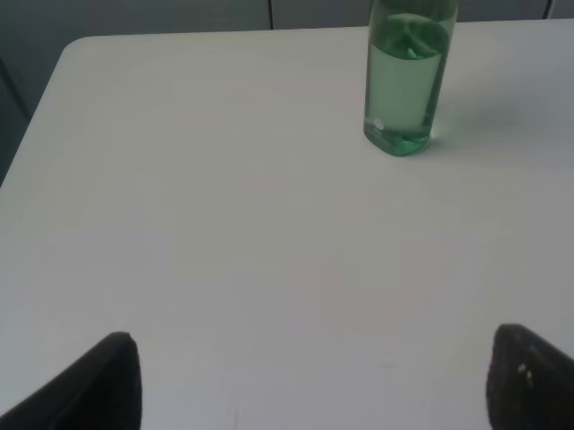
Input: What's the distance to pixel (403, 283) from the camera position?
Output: 411 mm
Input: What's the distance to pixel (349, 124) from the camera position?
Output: 522 mm
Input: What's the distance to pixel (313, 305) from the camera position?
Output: 400 mm
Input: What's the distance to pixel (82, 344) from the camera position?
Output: 383 mm
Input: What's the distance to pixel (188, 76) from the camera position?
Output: 567 mm
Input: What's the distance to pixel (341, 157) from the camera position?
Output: 495 mm
